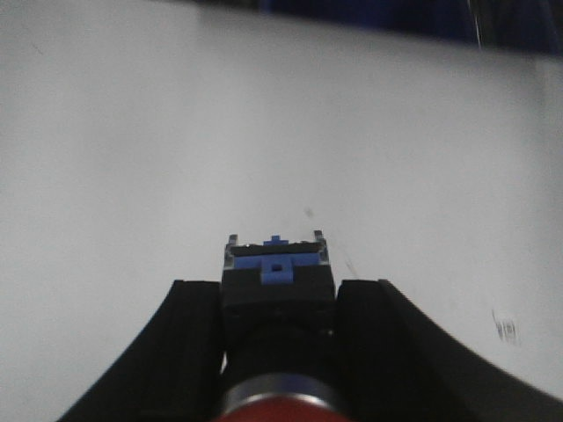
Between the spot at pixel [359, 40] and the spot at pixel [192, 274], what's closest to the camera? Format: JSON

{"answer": "spot at pixel [192, 274]"}

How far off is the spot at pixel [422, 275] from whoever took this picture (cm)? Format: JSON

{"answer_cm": 32.3}

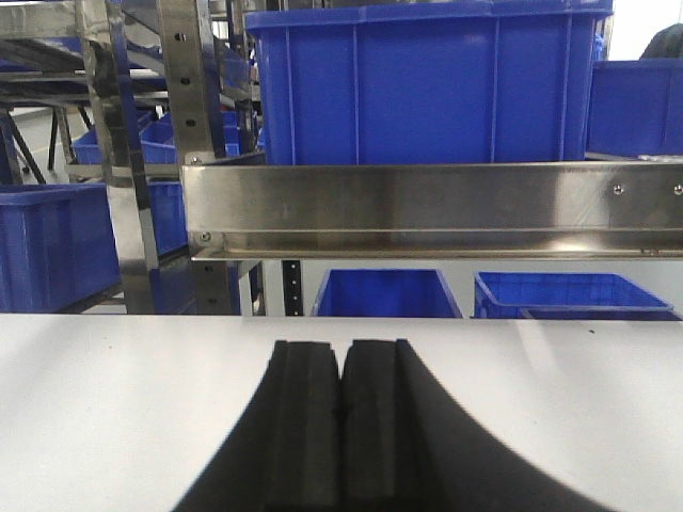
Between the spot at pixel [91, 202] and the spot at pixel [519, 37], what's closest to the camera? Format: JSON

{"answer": "spot at pixel [519, 37]"}

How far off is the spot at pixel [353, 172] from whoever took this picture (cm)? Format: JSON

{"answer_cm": 53.6}

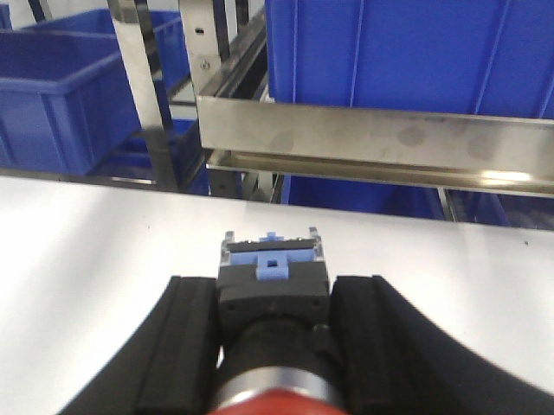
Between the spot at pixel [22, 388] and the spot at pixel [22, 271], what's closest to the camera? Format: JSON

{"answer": "spot at pixel [22, 388]"}

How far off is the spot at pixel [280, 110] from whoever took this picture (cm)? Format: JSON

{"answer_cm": 50.0}

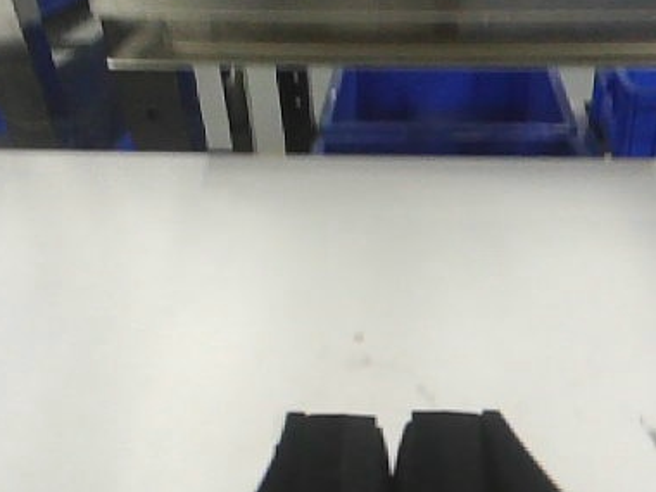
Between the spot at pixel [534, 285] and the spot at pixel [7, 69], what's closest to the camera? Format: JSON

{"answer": "spot at pixel [534, 285]"}

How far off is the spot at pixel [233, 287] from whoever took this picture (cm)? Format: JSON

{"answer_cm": 47.4}

